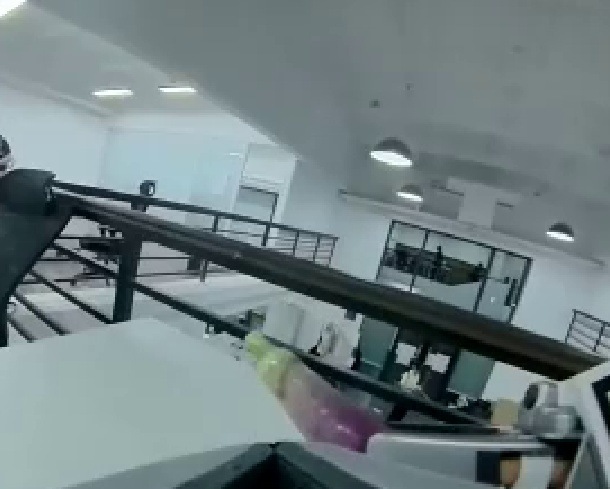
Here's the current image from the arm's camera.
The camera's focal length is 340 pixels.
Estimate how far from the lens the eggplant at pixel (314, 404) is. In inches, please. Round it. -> 8
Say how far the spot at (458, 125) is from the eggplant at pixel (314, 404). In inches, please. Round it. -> 227
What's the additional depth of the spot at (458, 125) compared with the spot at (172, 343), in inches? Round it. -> 172
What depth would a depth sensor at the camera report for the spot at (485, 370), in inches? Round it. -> 284
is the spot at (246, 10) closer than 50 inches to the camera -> no
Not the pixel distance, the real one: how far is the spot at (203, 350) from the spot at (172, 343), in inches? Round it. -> 3
